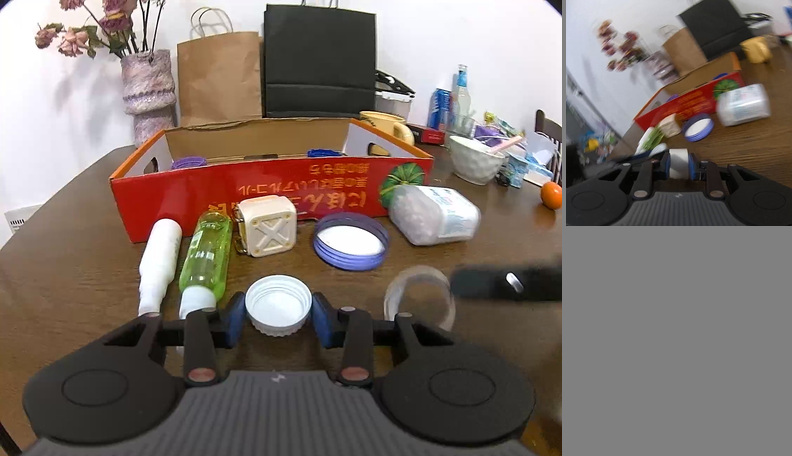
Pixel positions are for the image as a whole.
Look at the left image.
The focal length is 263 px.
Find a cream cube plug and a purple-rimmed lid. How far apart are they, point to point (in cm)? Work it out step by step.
Cream cube plug: pixel (269, 226), depth ≈ 20.3 cm
Purple-rimmed lid: pixel (351, 242), depth ≈ 22.0 cm
Offset in the image plane ≈ 7.1 cm
Depth offset = 22.0 − 20.3 = 1.7 cm
Straight-line distance = √(offset in the image plane² + depth offset²) = √(7.1² + 1.7²) = 7.3 cm
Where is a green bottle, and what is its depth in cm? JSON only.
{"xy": [207, 253], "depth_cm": 17.6}
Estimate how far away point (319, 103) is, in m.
0.52
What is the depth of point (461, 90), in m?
0.55
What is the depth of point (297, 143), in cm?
42.7
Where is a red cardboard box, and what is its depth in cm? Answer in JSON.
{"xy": [281, 175], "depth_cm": 21.9}
